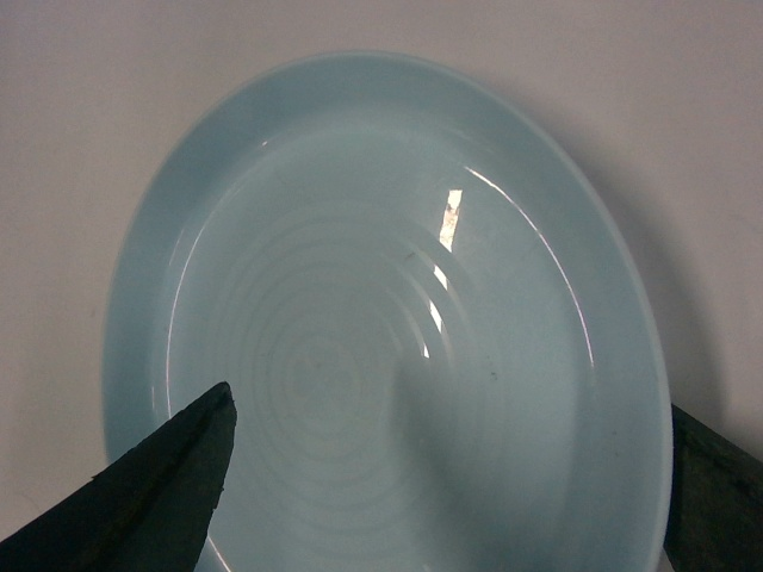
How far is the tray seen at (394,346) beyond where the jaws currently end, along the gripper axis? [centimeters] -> 2.4 cm
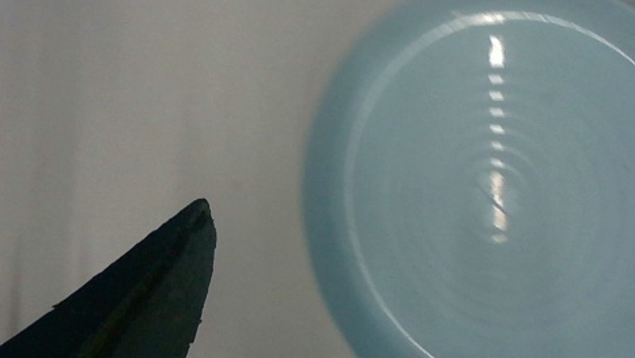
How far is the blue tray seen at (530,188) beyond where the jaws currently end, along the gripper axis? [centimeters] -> 9.9 cm
